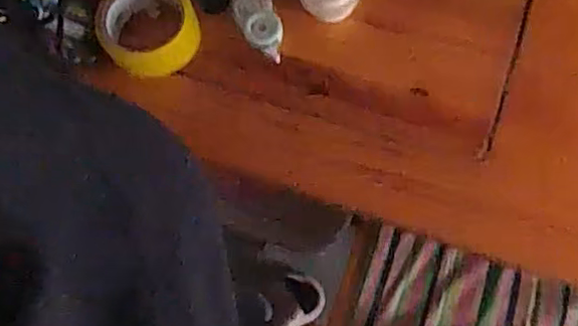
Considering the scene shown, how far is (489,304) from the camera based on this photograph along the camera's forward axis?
809 millimetres

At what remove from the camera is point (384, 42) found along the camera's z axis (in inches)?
25.95

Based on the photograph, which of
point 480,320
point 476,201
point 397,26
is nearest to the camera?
point 476,201

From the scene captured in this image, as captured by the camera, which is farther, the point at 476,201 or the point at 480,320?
the point at 480,320

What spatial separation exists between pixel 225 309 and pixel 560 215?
15.01 inches

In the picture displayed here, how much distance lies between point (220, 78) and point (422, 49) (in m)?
0.22

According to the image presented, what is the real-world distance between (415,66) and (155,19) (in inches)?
11.31

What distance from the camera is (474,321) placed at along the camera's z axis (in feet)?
2.75

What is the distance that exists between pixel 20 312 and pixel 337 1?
484 millimetres

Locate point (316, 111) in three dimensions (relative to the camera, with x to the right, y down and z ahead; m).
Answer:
(0.028, -0.054, 0.646)

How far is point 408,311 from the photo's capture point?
2.790 feet

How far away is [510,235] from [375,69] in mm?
217

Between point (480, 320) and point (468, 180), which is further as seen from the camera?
point (480, 320)

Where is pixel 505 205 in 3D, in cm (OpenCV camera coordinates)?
(21.1, 4.2, 59.6)

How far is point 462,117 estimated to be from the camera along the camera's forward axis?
0.62 metres

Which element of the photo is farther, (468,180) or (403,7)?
(403,7)

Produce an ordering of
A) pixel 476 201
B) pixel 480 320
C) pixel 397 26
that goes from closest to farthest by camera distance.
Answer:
pixel 476 201, pixel 397 26, pixel 480 320

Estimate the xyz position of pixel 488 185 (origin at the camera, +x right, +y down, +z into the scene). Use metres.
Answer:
(0.196, 0.023, 0.603)

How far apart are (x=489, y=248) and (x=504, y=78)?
0.17 metres

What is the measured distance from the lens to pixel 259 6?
2.189 ft

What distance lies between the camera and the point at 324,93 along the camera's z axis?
650mm

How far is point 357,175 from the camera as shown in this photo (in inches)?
24.68

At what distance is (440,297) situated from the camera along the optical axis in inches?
33.38
